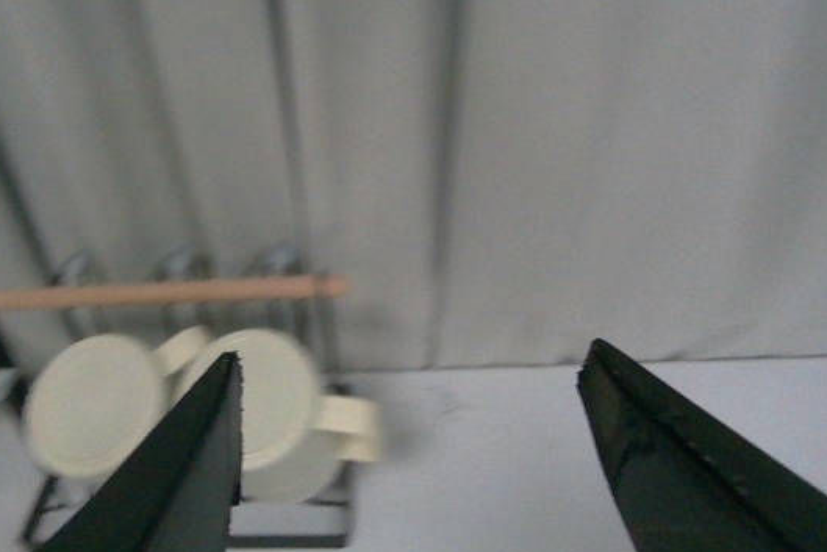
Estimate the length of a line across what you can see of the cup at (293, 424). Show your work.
Physical size ≈ 8.9 cm
Edges: (238, 332), (329, 482)
Apparent size = √((329 − 238)² + (482 − 332)²) = 175 px
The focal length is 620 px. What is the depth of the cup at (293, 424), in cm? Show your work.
Depth = focal length × physical size ÷ apparent size = 620 × 8.9 ÷ 175 = 31.5 cm
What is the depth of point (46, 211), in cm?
41.3
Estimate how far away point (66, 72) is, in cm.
33.0
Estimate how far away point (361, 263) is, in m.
0.415
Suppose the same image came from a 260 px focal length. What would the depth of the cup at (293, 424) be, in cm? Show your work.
Depth = focal length × physical size ÷ apparent size = 260 × 8.9 ÷ 175 = 13.2 cm
